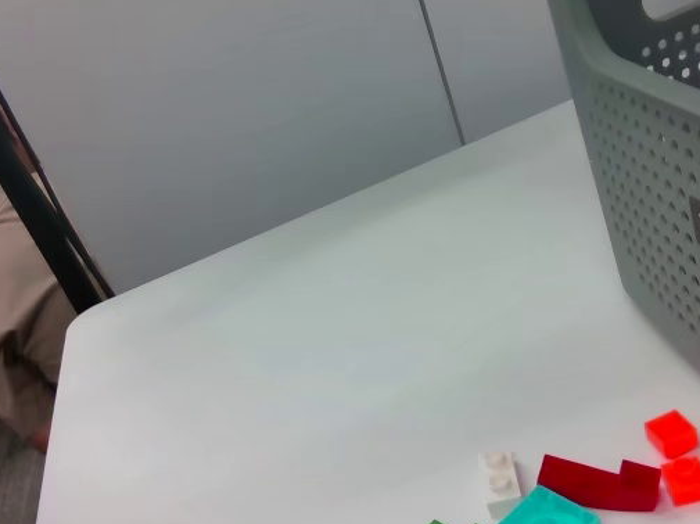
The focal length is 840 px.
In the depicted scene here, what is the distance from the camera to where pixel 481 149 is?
69.9cm

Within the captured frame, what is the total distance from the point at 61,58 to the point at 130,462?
40.5 centimetres

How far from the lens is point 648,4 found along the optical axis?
2.485 ft

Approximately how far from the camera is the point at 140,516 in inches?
17.67

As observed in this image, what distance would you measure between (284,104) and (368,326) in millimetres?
318

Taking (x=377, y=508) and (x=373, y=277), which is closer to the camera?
(x=377, y=508)

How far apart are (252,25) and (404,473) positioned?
0.47 metres

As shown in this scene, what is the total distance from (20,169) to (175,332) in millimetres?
506

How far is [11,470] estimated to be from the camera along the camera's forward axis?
1.95 meters

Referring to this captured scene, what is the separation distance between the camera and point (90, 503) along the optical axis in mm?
472

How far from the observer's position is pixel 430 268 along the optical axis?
1.853 feet

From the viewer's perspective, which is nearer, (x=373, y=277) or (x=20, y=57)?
(x=373, y=277)

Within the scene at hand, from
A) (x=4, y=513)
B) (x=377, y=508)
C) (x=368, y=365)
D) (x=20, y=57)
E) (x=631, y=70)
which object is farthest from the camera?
(x=4, y=513)

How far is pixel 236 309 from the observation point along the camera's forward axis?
61.0 cm

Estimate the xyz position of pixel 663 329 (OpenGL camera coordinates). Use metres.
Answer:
(0.152, -0.033, -0.409)

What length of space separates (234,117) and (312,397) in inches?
14.61

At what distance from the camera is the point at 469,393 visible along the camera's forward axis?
44.4 centimetres

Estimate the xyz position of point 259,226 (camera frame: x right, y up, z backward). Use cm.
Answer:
(-9.0, 3.5, -83.7)

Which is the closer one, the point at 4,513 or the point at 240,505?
the point at 240,505

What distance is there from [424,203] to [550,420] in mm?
274

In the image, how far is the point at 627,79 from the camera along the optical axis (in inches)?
12.41

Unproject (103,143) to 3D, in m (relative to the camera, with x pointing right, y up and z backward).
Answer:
(-0.229, 0.110, -0.783)

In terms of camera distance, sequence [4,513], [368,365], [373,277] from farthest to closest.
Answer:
[4,513] → [373,277] → [368,365]
